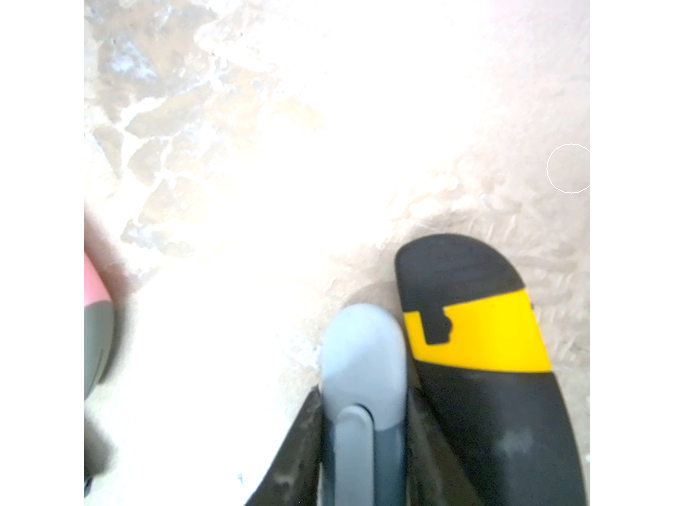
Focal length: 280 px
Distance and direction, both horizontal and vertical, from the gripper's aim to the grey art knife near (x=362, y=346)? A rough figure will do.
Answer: 0 inches to the left / 1 inch up.
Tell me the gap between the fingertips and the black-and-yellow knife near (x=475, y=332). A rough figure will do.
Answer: 2 inches.
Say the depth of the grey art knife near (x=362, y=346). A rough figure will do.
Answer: 3 inches.
